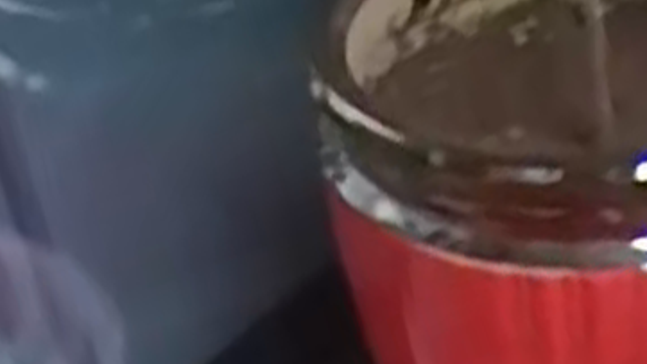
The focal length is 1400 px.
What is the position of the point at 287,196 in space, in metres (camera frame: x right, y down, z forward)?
(-0.030, 0.012, 1.181)

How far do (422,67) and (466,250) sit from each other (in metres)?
0.231

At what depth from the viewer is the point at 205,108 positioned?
1028mm

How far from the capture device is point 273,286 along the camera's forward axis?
129.6cm

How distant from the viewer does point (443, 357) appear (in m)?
0.765

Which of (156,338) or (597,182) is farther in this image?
(156,338)

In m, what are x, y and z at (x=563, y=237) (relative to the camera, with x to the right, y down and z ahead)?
(0.116, 0.027, 0.669)

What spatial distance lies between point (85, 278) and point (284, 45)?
14.71 inches

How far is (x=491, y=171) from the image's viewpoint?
2.288 feet

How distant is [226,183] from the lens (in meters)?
1.147

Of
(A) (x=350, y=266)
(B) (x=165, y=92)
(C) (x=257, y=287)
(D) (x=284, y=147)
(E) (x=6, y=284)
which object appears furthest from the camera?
(C) (x=257, y=287)

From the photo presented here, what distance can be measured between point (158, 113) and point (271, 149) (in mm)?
118

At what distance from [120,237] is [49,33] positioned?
34.5cm

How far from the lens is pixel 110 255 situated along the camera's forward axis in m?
1.208

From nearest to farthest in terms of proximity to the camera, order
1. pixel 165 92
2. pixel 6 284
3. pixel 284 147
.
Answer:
pixel 6 284 → pixel 165 92 → pixel 284 147

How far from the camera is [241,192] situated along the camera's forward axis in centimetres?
116.6

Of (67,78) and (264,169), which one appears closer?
(67,78)

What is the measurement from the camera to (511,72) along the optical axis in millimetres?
888

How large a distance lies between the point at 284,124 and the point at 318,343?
19.0 cm

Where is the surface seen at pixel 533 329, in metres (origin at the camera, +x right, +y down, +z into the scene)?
(0.106, 0.075, 0.704)

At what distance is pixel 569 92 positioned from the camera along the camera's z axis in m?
0.895

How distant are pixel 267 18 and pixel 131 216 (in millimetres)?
313

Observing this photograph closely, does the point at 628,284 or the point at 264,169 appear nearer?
the point at 628,284
